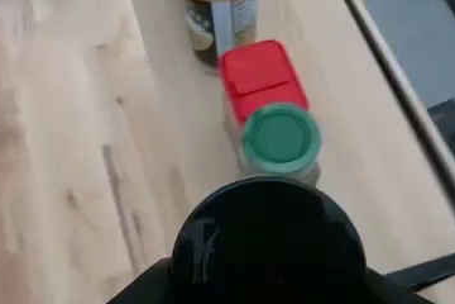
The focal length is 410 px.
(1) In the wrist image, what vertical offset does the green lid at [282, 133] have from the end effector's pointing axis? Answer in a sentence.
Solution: The green lid at [282, 133] is 1.6 centimeters up.
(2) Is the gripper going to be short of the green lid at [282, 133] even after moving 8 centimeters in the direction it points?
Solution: yes
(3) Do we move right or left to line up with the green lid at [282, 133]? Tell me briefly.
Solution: The green lid at [282, 133]? right.
